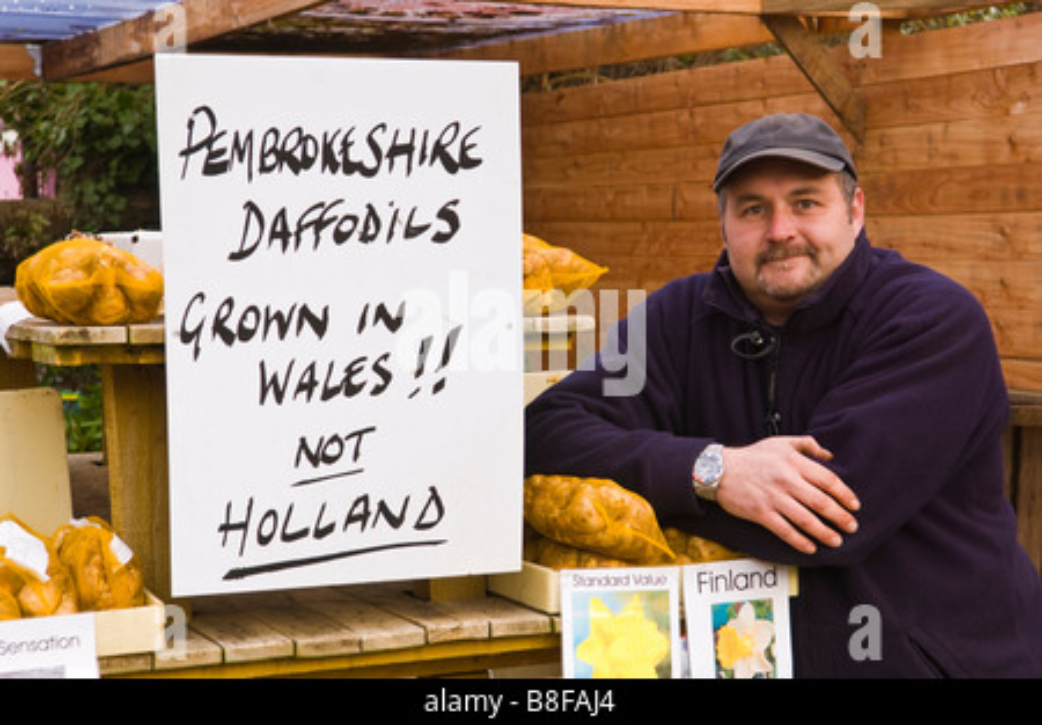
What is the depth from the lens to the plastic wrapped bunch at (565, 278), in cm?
559.8
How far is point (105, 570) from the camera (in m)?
4.195
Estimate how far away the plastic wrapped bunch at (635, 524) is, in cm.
452.0
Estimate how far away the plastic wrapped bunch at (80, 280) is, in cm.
446.5
